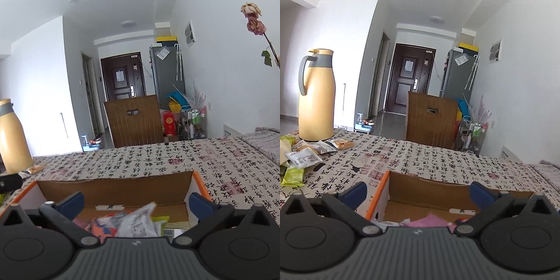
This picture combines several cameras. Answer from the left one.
Say the depth of the box at column 115, row 189. Report lengths in centimeters. 27.5
How far is the box at column 115, row 189 to the spot at pixel column 95, row 28, in centimeters? 405.5
Looking from the camera, how much further away is the spot at pixel column 95, row 28 than the spot at pixel column 45, row 223, in centimeters? 299.1
I'd like to know which is nearer the camera: the spot at pixel column 105, row 105 or the spot at pixel column 103, row 142. spot at pixel column 105, row 105
Does the camera see the spot at pixel column 149, row 100 from a shorter distance than the spot at pixel column 108, row 144? Yes or no? yes
